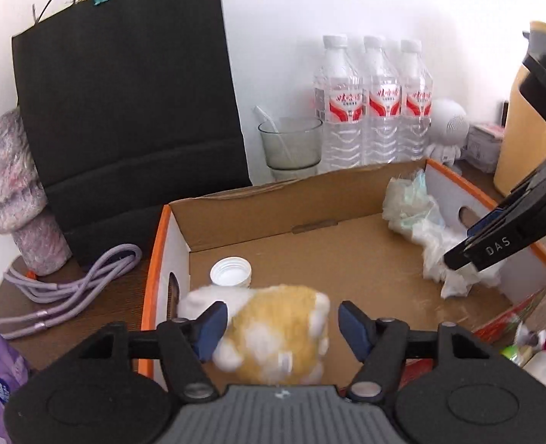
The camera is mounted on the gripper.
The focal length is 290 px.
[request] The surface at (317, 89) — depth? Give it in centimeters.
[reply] 35.8cm or so.
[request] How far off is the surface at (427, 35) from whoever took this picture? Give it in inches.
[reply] About 13.8in.
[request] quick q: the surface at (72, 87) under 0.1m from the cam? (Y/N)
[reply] N.
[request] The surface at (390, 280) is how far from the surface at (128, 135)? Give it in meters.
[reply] Around 0.308m, point to point.
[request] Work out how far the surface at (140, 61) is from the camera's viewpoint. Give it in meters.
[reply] About 0.228m.
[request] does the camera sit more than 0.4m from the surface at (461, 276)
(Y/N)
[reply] N.
